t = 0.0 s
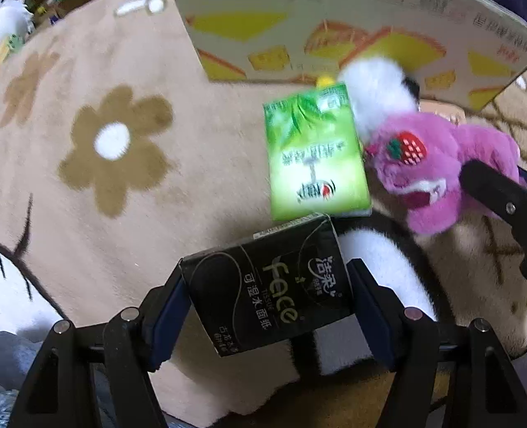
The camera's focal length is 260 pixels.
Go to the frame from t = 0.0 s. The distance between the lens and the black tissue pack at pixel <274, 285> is 9.8 centimeters.
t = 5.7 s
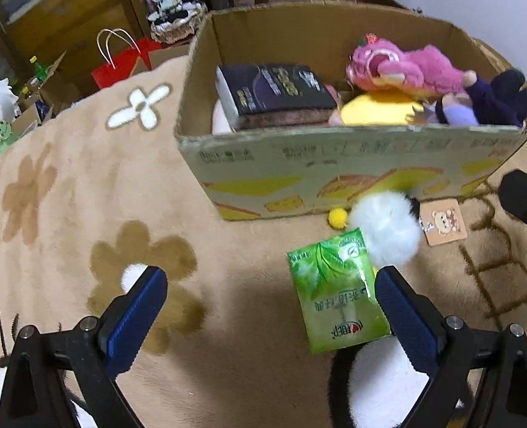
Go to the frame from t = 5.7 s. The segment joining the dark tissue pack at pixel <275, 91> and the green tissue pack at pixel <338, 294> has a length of 12.5 centimeters.
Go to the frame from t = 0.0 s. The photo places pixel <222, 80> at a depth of 18.1 centimeters.
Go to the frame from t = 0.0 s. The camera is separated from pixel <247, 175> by 16.6 centimeters.
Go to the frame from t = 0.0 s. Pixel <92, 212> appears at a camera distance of 16.9 centimeters.
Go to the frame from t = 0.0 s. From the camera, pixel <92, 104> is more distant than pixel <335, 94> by 5.7 centimeters.
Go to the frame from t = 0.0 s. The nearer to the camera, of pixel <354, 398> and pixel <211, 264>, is pixel <211, 264>.
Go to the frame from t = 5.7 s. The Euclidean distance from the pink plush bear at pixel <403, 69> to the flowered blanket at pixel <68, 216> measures 34.9 centimeters.
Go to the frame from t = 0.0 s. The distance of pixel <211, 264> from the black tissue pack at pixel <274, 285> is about 2.6 centimeters.
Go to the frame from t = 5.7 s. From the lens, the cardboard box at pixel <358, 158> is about 12.6 centimeters away.
